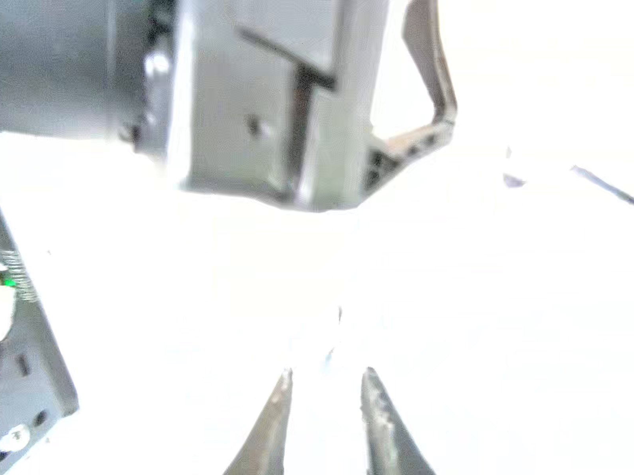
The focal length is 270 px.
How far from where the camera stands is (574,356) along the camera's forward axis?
114 millimetres

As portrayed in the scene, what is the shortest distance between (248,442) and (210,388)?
0.359 feet

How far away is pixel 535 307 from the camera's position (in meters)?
0.120

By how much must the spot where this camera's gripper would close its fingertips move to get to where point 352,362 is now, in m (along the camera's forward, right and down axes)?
(0.044, 0.016, 0.012)

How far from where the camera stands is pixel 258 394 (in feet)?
0.493

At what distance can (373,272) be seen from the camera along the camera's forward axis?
0.465 feet

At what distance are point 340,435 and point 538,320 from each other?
10.8cm

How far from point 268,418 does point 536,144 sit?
161 millimetres

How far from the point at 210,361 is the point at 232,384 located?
0.72 inches

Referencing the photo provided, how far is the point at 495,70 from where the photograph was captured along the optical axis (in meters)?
0.137

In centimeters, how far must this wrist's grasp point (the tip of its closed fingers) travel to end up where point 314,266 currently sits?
6.5

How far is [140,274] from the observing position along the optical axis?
0.180 meters

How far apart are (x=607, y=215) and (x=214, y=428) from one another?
22.3 cm

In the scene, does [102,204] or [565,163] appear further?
[102,204]

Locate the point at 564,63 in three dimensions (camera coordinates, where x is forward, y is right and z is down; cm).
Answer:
(12.9, 12.5, -8.3)

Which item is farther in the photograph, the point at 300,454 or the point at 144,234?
the point at 144,234

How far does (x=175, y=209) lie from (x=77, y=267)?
85mm

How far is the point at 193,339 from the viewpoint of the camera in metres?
0.165

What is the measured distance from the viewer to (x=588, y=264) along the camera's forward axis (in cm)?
11.6

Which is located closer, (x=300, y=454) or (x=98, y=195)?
(x=300, y=454)

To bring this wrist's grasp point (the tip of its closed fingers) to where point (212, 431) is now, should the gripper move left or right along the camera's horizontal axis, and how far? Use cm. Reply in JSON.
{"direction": "left", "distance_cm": 6.2}

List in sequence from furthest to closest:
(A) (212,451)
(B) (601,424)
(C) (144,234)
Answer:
(C) (144,234)
(A) (212,451)
(B) (601,424)

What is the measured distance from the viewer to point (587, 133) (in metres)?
0.123

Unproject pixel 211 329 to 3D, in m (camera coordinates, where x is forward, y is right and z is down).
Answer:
(0.163, -0.063, 0.051)

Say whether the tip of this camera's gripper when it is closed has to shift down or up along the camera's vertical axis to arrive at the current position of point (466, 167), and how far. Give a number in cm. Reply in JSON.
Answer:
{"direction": "up", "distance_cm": 8.3}

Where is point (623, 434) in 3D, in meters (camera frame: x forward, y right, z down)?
(0.106, 0.127, 0.077)

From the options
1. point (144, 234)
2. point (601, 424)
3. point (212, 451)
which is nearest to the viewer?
point (601, 424)
